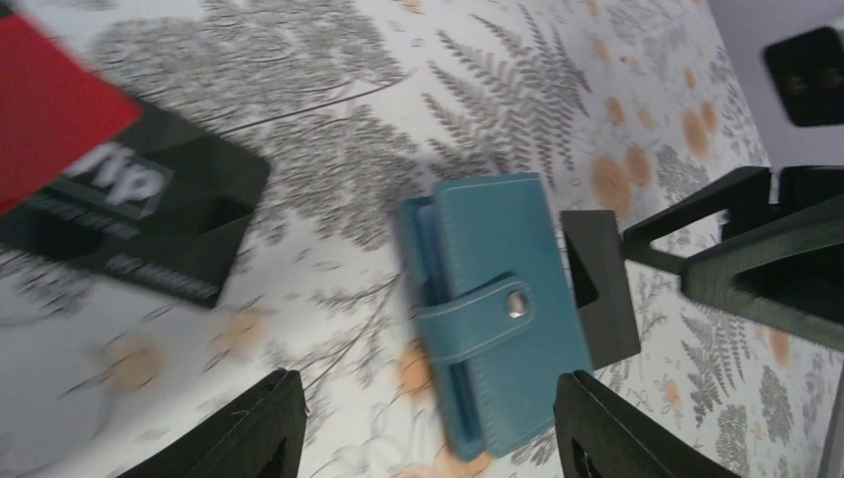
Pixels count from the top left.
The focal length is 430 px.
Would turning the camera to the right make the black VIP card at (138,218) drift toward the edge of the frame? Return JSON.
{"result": "yes"}
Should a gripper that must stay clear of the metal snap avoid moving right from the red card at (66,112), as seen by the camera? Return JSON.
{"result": "yes"}
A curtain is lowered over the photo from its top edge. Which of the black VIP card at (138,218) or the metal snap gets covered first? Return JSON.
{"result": "the black VIP card"}
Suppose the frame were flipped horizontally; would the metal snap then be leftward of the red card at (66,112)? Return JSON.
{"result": "yes"}
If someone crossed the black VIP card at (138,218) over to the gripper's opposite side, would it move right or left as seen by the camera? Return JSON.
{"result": "right"}
